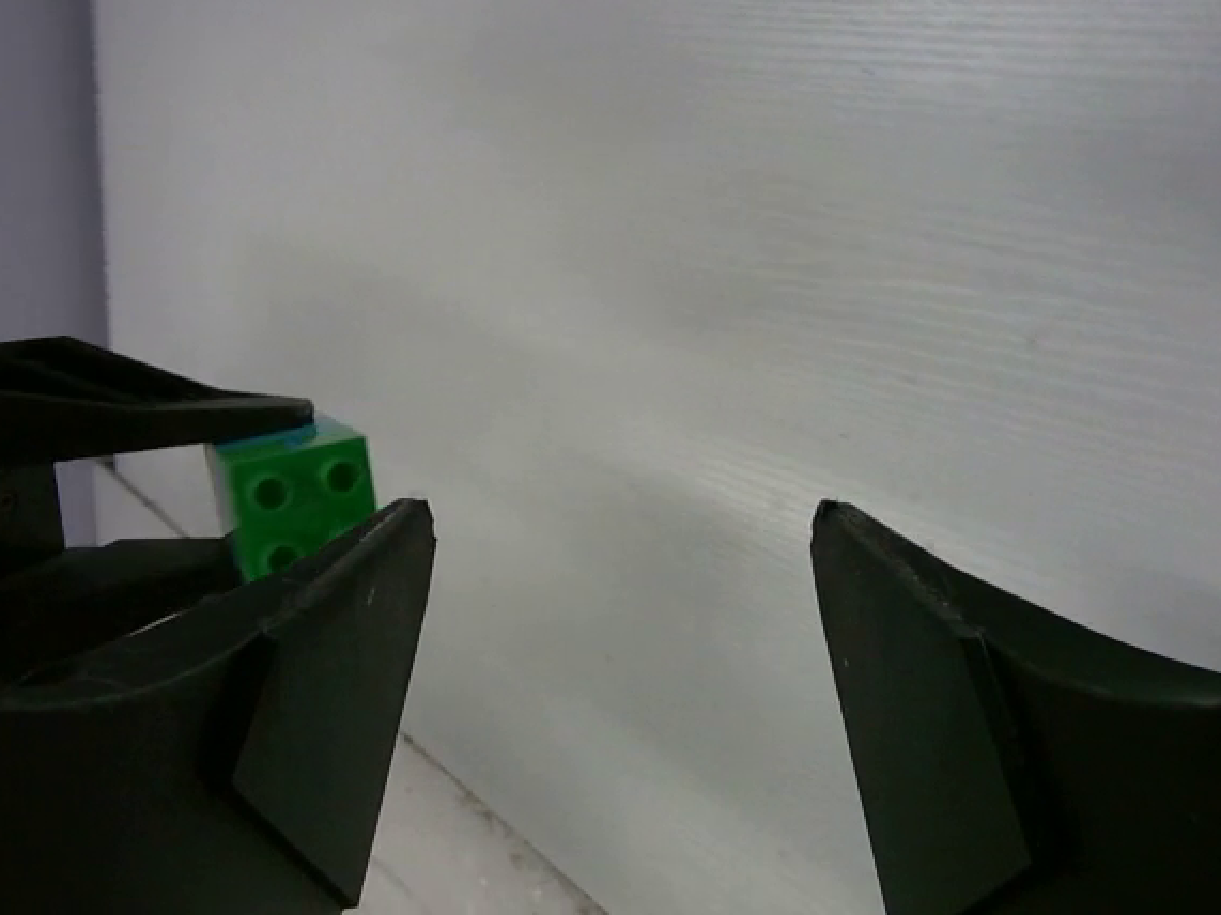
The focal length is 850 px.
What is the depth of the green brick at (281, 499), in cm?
18.3
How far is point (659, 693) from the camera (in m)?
0.329
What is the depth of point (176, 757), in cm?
6.7
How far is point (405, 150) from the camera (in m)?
0.393
